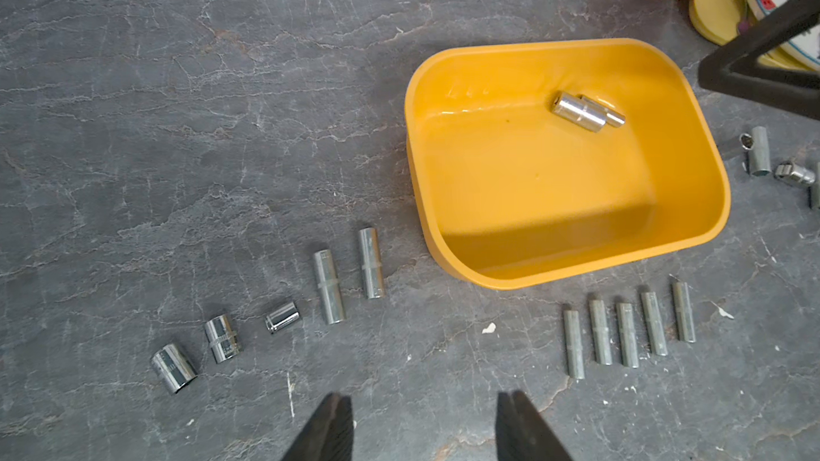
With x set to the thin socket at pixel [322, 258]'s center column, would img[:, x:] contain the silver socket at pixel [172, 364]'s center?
no
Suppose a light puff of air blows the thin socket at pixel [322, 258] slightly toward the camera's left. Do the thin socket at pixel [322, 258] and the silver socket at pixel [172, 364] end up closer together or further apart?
closer together
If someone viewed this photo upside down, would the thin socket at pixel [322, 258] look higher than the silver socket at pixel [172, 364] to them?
no
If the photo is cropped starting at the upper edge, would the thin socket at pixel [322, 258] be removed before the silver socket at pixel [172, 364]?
yes
